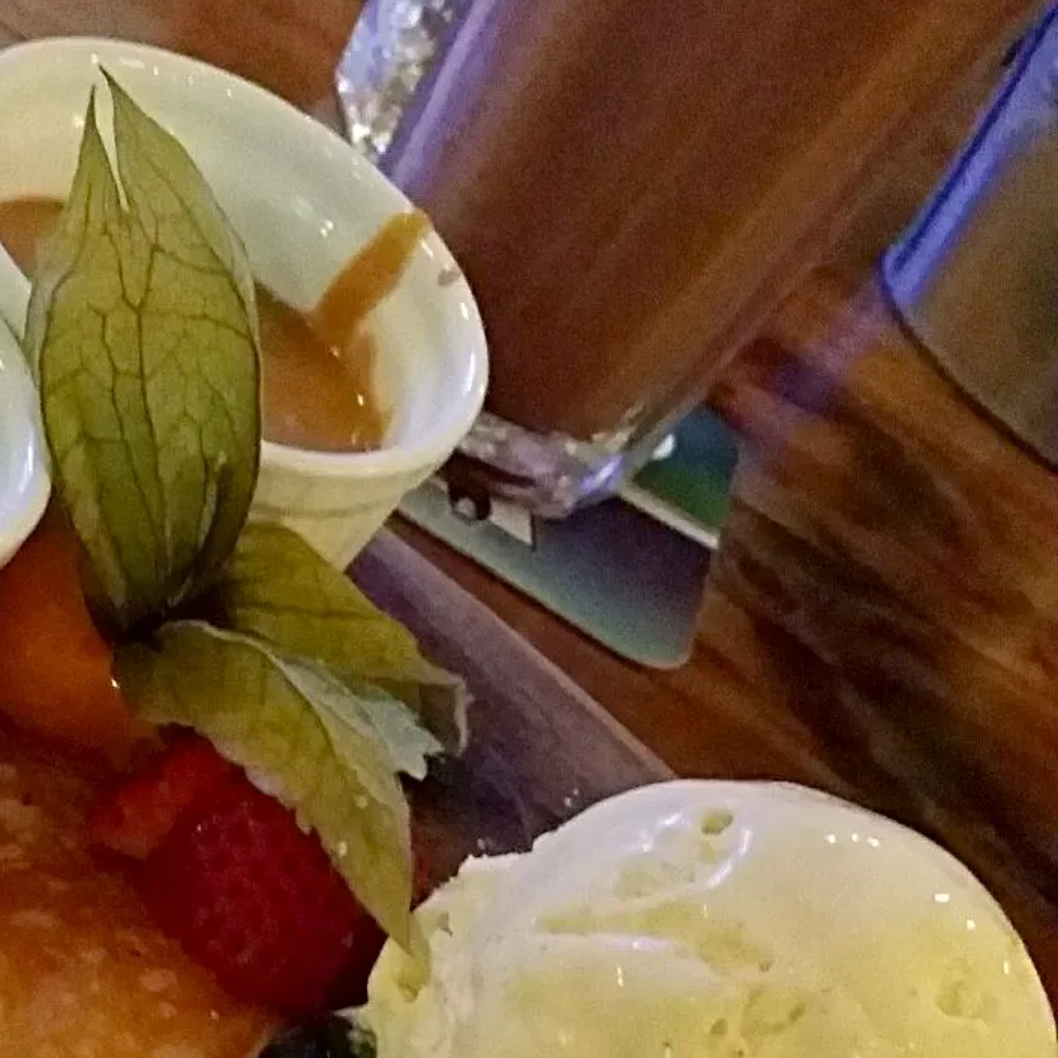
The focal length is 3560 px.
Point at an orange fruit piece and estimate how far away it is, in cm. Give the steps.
Location: (48, 652)
Edge pixels: (6, 564), (114, 768)
Size in the image = sqrt((114 - 6)^2 + (768 - 564)^2) = 231 px
Real size ≈ 2.2 cm
Depth = focal length * real size / size in the image = 3560 * 2.2 / 231 = 33.9 cm
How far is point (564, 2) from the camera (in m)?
0.417
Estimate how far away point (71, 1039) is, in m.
0.310
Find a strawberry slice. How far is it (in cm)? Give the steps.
Location: (260, 904)
Edge pixels: (180, 821), (352, 998)
Size in the image = sqrt((352 - 180)^2 + (998 - 821)^2) = 247 px
Real size ≈ 2.2 cm
Depth = focal length * real size / size in the image = 3560 * 2.2 / 247 = 31.7 cm
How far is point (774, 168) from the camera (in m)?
0.419
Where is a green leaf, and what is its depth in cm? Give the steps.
Location: (147, 369)
Edge pixels: (122, 87), (158, 615)
Size in the image = sqrt((158 - 122)^2 + (615 - 87)^2) = 529 px
Real size ≈ 4.8 cm
Depth = focal length * real size / size in the image = 3560 * 4.8 / 529 = 32.3 cm
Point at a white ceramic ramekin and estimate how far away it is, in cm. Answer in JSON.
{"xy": [273, 225], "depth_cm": 37.9}
